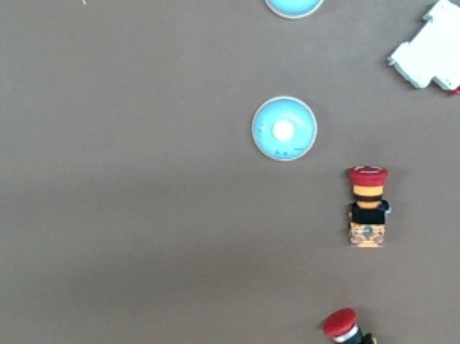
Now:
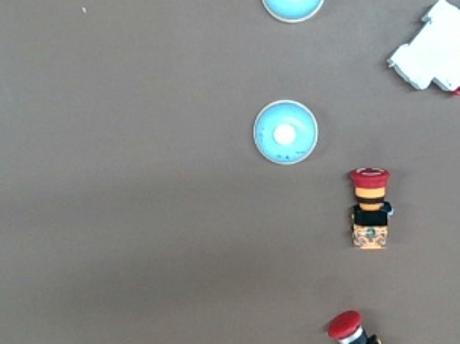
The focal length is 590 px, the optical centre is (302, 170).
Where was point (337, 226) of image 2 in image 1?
[335, 224]
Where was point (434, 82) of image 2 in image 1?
[435, 81]
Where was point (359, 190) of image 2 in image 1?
[356, 188]
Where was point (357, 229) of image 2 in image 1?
[354, 227]
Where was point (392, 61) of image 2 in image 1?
[392, 59]
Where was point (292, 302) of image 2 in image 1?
[287, 299]
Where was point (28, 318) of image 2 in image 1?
[22, 311]
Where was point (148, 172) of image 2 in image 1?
[145, 166]
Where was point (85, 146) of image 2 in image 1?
[83, 139]
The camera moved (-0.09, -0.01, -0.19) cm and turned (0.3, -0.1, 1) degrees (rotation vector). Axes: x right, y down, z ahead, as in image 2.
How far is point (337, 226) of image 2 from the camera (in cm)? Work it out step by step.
Same point in image 1: (335, 224)
Lens distortion: small
Corrected for the turn = (335, 224) rotated by (-0.3, 0.1, -1) degrees = (337, 227)
Shift in y = 227 - 226 = 1 px, too small to triangulate
Depth ~ 60.4 cm
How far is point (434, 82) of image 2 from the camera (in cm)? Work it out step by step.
Same point in image 1: (435, 81)
Lens distortion: small
Corrected for the turn = (435, 81) rotated by (-0.3, 0.1, -1) degrees = (434, 82)
Shift in x = 434 - 434 = 0 px, too small to triangulate
Depth ~ 57.9 cm
